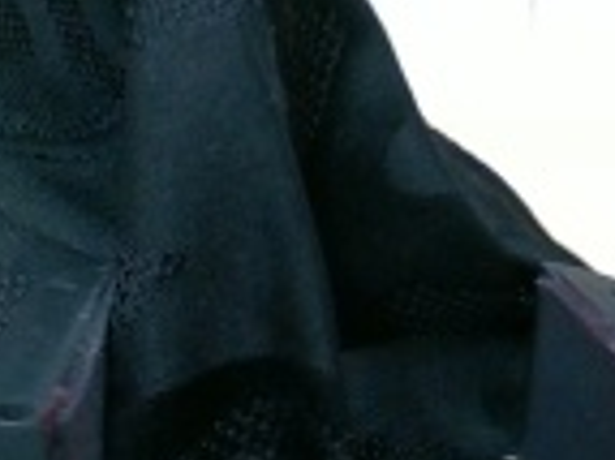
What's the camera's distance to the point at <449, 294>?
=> Maybe 10.0 centimeters.
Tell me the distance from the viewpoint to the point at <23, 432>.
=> It's 6.6 centimeters away.
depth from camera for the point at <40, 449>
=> Its depth is about 6.6 centimeters.
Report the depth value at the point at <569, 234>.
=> It's roughly 20.1 centimeters from the lens.
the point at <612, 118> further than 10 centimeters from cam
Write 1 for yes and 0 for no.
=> 1
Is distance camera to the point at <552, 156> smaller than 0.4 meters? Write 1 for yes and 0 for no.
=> 1
